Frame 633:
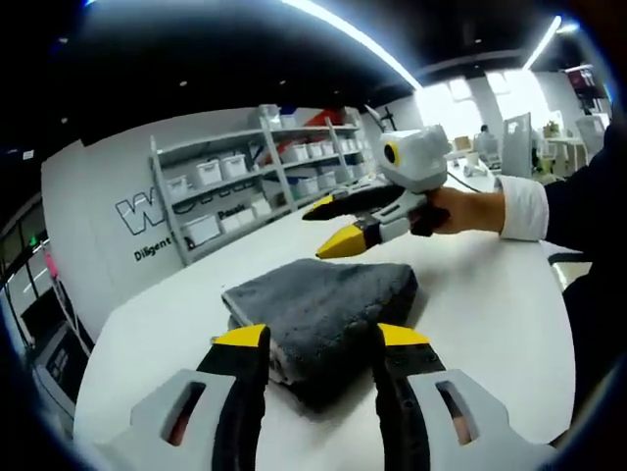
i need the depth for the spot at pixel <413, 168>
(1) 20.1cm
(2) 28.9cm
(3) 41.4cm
1
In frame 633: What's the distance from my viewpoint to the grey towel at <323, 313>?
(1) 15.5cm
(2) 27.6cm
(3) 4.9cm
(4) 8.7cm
1
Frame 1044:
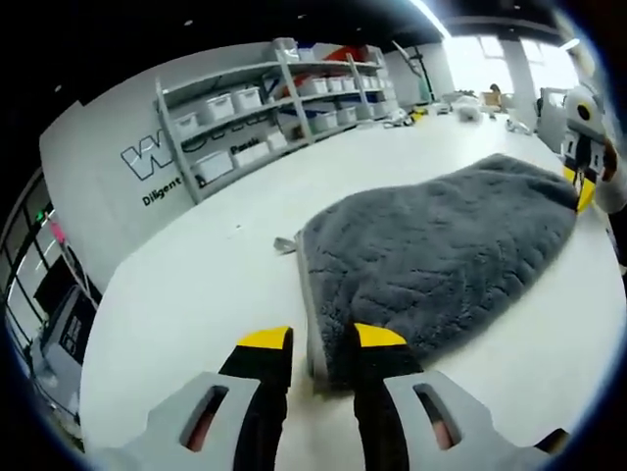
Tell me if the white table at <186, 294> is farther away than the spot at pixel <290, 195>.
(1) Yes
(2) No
2
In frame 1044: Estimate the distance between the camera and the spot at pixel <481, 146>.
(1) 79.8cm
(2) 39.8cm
2
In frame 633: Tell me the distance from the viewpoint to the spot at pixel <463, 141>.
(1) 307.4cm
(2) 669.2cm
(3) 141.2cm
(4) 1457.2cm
1
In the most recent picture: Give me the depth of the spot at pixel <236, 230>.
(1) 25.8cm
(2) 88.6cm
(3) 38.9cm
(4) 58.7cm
3
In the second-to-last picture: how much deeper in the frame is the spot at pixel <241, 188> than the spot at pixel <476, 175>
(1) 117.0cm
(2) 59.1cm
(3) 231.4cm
3
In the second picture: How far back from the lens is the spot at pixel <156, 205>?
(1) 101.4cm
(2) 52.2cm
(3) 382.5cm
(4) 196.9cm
4
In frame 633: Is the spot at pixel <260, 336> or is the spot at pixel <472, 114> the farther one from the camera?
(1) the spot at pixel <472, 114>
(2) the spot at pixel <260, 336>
1
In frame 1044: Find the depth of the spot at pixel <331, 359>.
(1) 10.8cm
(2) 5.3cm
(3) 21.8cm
1
